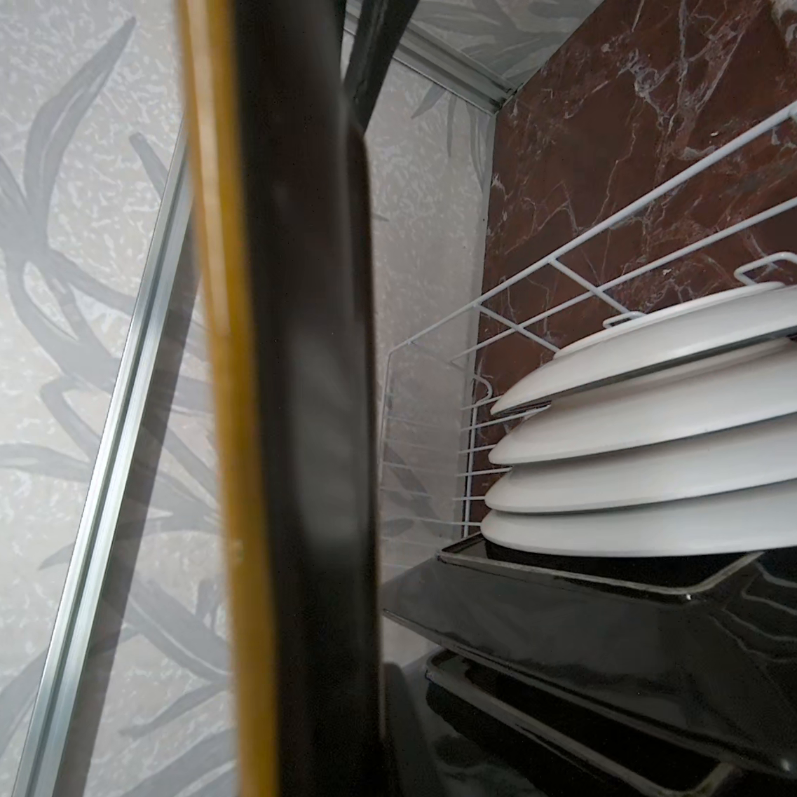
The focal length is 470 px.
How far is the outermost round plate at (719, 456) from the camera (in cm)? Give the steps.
Real size ≈ 2.1 cm
Opposite edges: (714, 432), (726, 491)
Size in the image = √((726 - 714)² + (491 - 432)²) = 60 px
Distance = focal length × real size / size in the image = 470 × 2.1 / 60 = 16.4 cm
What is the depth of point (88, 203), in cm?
49.3
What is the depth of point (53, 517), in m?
0.44
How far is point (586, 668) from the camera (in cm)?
15.1
